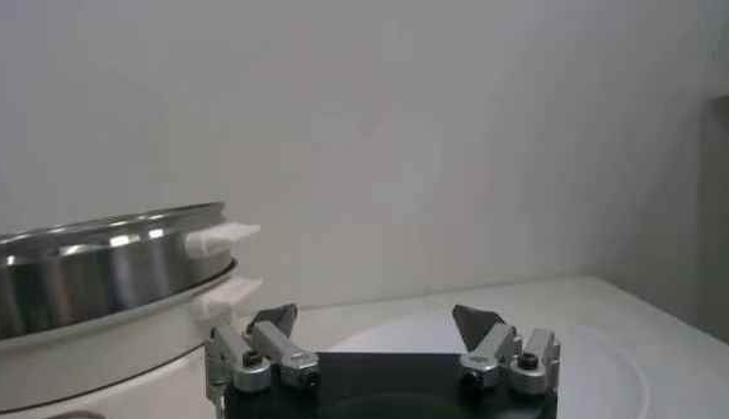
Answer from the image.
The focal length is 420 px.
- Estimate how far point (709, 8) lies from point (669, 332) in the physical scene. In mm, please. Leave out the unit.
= 563
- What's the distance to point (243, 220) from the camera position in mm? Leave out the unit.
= 764
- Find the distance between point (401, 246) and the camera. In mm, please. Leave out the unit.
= 764
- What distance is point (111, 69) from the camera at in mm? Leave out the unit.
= 737
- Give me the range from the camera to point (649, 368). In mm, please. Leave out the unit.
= 433
